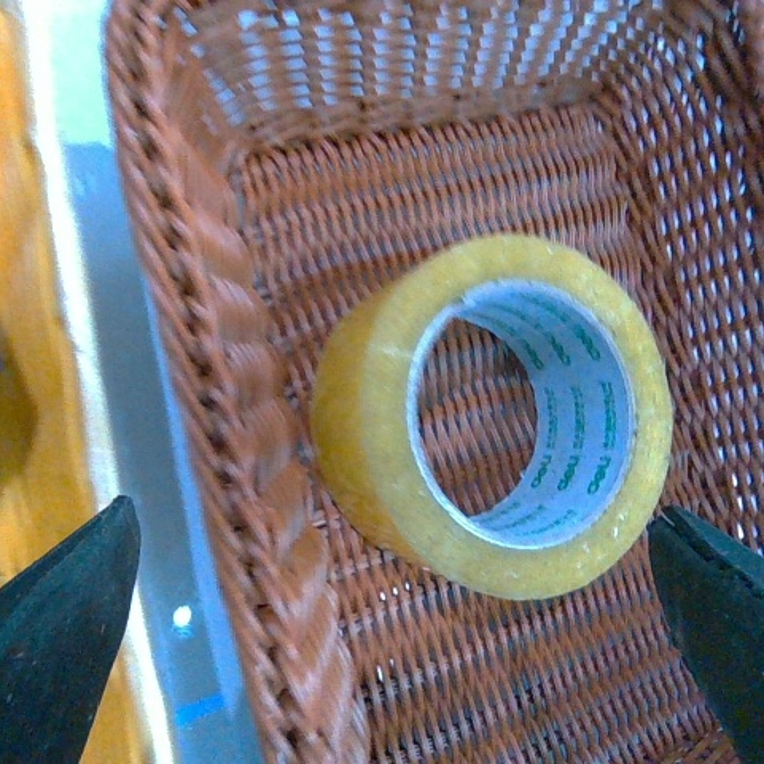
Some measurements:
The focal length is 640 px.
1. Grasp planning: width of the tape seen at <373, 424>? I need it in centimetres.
approximately 11.5 centimetres
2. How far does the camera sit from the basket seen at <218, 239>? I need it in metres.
approximately 0.195 metres
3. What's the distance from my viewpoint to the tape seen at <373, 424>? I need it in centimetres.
approximately 17.8 centimetres
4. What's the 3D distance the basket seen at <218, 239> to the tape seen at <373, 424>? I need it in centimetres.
approximately 7.5 centimetres
